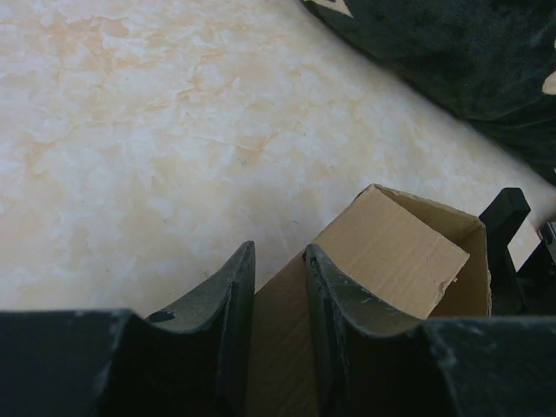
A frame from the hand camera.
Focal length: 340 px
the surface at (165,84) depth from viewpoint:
14.0 in
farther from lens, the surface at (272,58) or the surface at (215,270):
the surface at (272,58)
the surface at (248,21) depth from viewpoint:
16.8 in
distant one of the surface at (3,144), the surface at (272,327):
the surface at (3,144)
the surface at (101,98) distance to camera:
12.9 in
